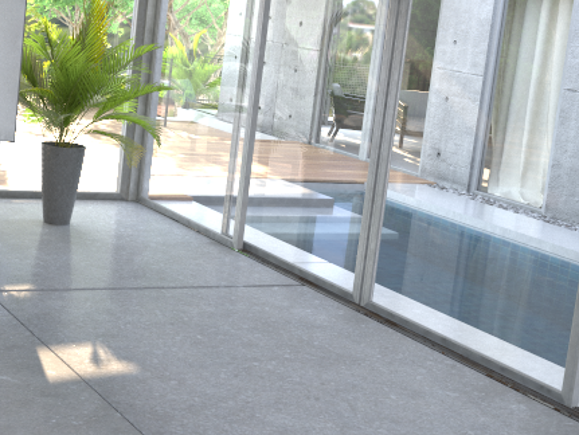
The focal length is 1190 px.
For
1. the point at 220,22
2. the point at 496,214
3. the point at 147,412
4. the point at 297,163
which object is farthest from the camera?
the point at 220,22

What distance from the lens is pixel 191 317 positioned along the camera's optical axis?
22.1 ft

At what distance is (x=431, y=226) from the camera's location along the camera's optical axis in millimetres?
6909

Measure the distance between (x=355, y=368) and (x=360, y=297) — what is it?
136 centimetres

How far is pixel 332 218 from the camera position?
25.5 feet

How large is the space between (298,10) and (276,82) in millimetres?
554

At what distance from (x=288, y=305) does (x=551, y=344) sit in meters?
1.78

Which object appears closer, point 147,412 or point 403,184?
point 147,412

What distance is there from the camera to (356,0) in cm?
756

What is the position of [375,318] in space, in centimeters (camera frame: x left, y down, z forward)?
(-51, 61, 721)

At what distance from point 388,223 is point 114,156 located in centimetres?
354

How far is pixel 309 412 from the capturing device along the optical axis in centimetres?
542

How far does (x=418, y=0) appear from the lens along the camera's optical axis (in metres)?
7.03

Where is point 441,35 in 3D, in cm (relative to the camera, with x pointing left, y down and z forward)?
(-86, -104, 685)

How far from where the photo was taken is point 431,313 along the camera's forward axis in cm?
690

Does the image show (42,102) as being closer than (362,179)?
No

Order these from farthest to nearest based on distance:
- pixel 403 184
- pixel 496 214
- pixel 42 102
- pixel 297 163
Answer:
pixel 42 102 > pixel 297 163 > pixel 403 184 > pixel 496 214

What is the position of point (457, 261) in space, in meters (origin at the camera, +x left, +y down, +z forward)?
(-0.93, 0.24, 6.71)

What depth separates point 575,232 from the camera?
5.96 meters

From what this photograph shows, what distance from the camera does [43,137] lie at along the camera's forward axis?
9699mm

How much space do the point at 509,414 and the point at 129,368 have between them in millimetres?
1823

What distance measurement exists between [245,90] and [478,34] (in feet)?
8.01

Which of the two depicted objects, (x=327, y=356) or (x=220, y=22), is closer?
(x=327, y=356)
